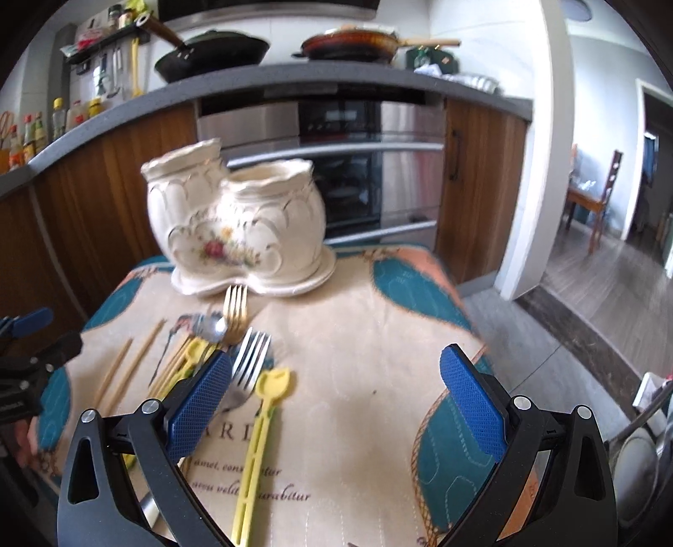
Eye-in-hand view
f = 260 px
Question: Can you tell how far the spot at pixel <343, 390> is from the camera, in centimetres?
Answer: Looks like 16.4 centimetres.

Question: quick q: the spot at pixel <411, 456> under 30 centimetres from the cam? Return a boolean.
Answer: true

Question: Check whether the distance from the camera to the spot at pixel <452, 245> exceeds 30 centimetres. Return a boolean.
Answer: true

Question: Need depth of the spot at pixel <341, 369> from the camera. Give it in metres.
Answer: 0.179 metres.

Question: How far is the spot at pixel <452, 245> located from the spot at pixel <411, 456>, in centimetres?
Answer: I'd say 79.5 centimetres.

